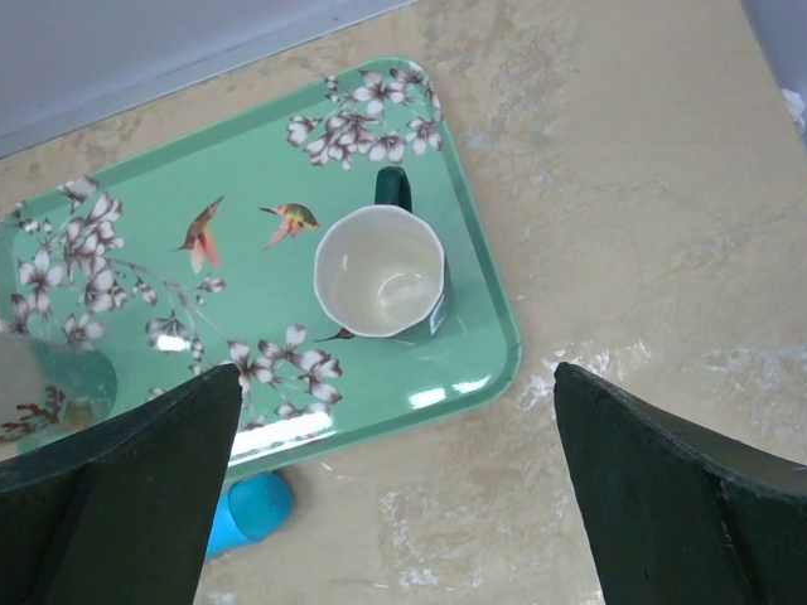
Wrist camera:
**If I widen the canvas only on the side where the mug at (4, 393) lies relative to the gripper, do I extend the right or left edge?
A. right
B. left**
B.

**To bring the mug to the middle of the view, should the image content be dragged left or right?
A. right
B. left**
A.

